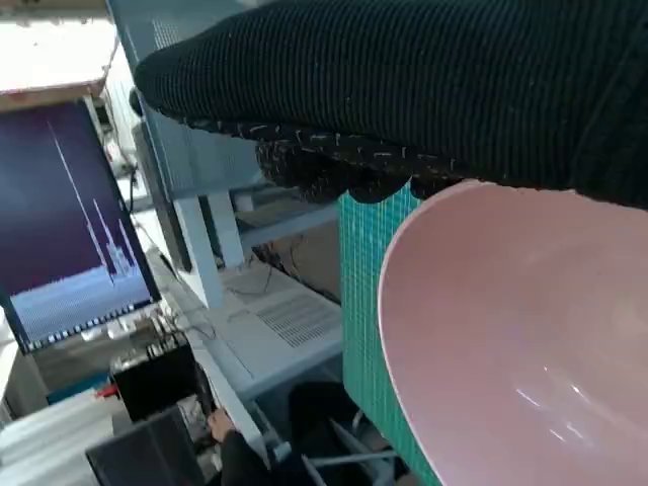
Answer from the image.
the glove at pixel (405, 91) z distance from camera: 6cm
